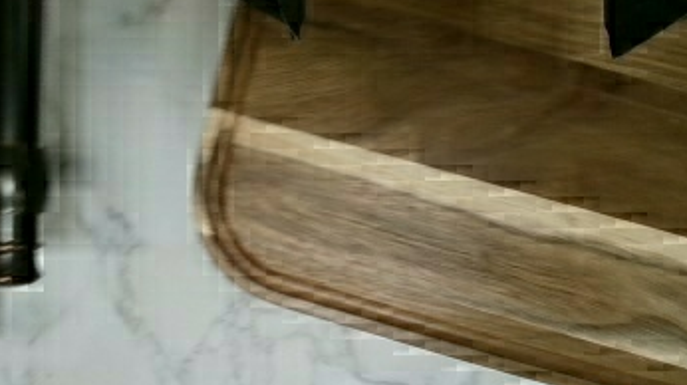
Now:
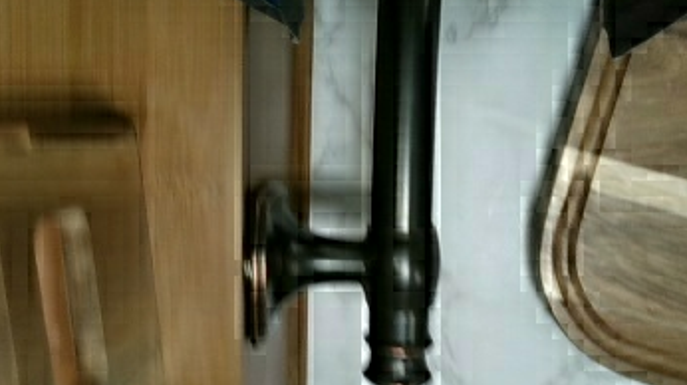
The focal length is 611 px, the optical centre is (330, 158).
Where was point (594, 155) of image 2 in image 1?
[237, 115]
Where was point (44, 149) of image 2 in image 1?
out of view
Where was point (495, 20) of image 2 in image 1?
[166, 9]
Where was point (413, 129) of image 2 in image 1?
[22, 65]
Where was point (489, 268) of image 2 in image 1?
[165, 219]
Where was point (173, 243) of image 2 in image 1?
out of view
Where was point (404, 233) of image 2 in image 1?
[11, 150]
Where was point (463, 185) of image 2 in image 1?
[142, 147]
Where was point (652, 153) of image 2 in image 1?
[282, 112]
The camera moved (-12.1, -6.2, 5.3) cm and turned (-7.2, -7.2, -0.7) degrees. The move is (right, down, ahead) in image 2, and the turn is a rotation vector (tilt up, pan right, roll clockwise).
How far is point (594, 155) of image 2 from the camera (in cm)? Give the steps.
In image 1: (237, 115)
Lens distortion: small
Without the rotation = (237, 115) rotated by (7.2, 7.2, 0.7) degrees = (315, 37)
Parallax in x = 315 - 594 = -279 px
Pixels from centre = 315 - 330 = -15 px
Depth = (focal length * move right - pixels from centre * move ahead) / parallax = (611 * (-12.1) - (-15) * 5.3) / (-279) = (-7393.1 - (-79.5)) / (-279) = -7313.6 / (-279) = 26.2 cm
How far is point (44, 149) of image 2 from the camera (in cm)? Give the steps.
In image 1: out of view, so can't triangulate
Depth ~ 12.8 cm
